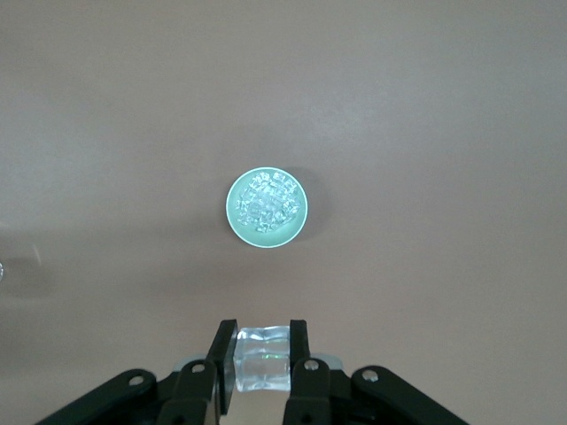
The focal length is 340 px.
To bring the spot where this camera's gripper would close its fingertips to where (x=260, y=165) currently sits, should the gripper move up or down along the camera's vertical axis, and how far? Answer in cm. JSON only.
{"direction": "up", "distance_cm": 14.6}

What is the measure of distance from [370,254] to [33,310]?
0.652 m

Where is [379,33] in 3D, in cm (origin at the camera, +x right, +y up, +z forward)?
(15.6, 30.1, 56.6)

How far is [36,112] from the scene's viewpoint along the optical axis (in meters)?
0.597

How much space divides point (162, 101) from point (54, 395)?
0.621m

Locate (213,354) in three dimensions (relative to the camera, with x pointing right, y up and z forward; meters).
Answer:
(-0.027, -0.052, 0.127)

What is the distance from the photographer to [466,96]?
1.899ft

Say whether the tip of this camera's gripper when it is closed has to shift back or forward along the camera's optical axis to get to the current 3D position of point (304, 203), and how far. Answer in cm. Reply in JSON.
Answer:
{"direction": "forward", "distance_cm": 40.5}

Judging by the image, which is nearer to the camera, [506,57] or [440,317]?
[506,57]

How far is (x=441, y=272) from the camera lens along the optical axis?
0.627m

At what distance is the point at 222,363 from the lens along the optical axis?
124 millimetres

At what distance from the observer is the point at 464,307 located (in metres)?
0.637

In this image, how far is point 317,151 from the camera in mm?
598

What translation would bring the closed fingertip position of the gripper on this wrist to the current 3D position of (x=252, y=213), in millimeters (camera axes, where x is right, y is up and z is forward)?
(-47, 60, 429)

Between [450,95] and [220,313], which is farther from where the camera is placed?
[220,313]

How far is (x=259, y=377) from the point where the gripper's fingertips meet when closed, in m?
0.025

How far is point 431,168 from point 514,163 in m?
0.146

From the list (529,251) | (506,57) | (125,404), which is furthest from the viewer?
(529,251)

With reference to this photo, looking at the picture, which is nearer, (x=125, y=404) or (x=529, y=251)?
(x=125, y=404)

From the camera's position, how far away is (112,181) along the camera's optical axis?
613mm

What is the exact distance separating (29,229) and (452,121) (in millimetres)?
785

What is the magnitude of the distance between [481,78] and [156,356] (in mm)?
778

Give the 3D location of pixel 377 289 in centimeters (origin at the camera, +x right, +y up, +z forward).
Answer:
(17.1, -14.1, 63.5)

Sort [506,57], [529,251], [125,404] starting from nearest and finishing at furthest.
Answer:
[125,404] < [506,57] < [529,251]

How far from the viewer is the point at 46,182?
616 mm

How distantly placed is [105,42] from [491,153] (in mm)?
689

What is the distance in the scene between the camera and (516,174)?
597mm
